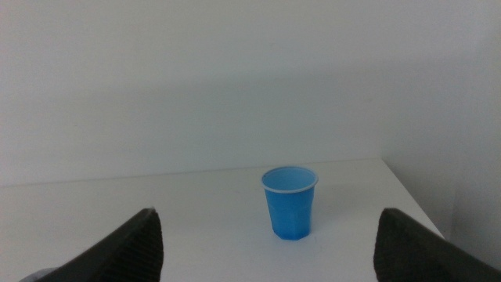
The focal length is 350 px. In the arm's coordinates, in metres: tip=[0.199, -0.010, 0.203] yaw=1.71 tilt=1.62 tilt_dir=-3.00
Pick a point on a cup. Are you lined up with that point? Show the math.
Cup: at (290, 203)
Going straight down, the gripper lands: below the picture
Gap right in the picture ≈ 0.026 m
Gap up in the picture ≈ 0.268 m
Picture right, in the arm's axes = (cos(yaw), sin(yaw)) = (cos(1.71), sin(1.71)) = (-0.139, 0.990)
Picture up, in the arm's axes = (-sin(yaw), cos(yaw)) = (-0.990, -0.139)
Move = gap right × picture right + gap up × picture up = 0.026 × (-0.139, 0.990) + 0.268 × (-0.990, -0.139) = (-0.269, -0.012) m
Goal = tip + move = (0.199, -0.010) + (-0.269, -0.012) = (-0.070, -0.022) m
Length of the move = √((-0.269)² + (-0.012)²) = 0.269 m
Lined up (within 0.02 m)? 0.269 ≥ 0.02, so no
